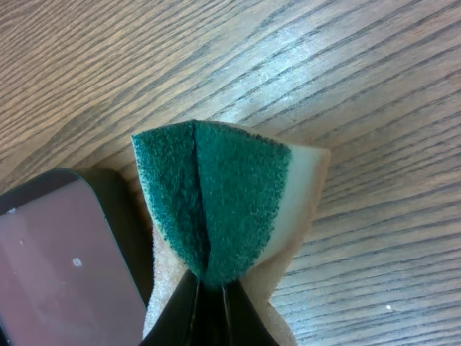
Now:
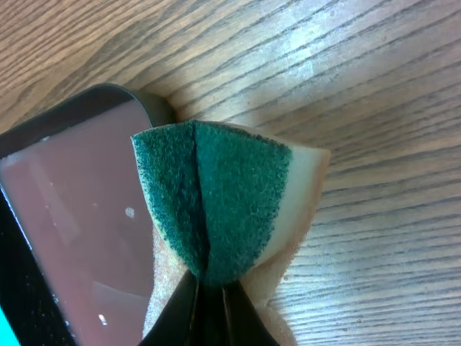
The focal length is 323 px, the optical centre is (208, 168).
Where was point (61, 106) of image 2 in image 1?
[21, 186]
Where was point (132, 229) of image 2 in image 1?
[94, 292]
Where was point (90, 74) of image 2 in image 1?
[52, 151]
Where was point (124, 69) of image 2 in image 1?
[82, 146]
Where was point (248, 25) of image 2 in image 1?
[185, 110]
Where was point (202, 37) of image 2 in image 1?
[147, 120]
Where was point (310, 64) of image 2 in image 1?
hidden
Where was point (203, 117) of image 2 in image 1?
hidden
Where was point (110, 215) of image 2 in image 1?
[73, 279]
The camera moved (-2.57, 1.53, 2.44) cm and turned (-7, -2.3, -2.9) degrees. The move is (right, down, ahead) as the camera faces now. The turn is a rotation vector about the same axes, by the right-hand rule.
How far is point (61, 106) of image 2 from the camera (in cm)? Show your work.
Match in image 1: (21, 186)
Lens distortion: small
Corrected for the turn = (21, 186) rotated by (7, 2.3, 2.9) degrees = (38, 138)
Shift in y = 138 − 106 = 32 px
Pixels from centre = 138 − 168 = -30 px
Depth = (focal length × move down − pixels from centre × move ahead) / shift = (323 × 1.53 − (-30) × 2.44) / 32 = (494.19 − (-73.2)) / 32 = 567.39 / 32 = 17.7 cm
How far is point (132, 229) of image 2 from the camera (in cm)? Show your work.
Match in image 1: (94, 292)
Lens distortion: small
Corrected for the turn = (94, 292) rotated by (7, 2.3, 2.9) degrees = (107, 242)
Shift in x = 107 − 132 = -25 px
Pixels from centre = 107 − 208 = -101 px
Depth = (focal length × move right − pixels from centre × move ahead) / shift = (323 × (-2.57) − (-101) × 2.44) / (-25) = (-830.11 − (-246.44)) / (-25) = -583.67 / (-25) = 23.3 cm
